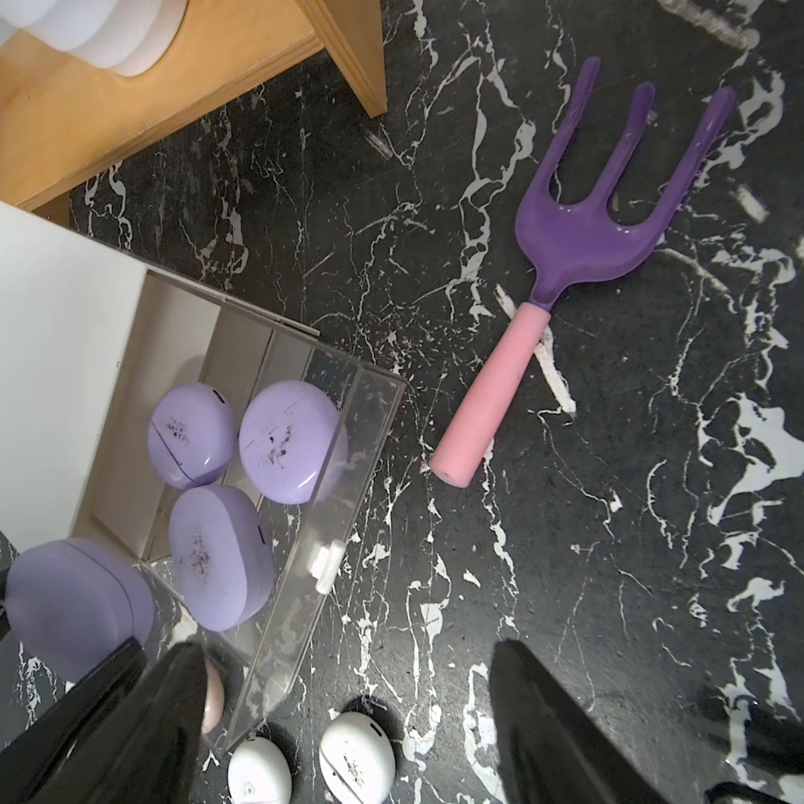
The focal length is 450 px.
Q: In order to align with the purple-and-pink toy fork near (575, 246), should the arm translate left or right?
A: Right.
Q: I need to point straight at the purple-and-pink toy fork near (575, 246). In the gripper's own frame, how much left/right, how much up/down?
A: Right: 119mm, up: 52mm.
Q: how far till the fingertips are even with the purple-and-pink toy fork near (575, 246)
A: 189mm.
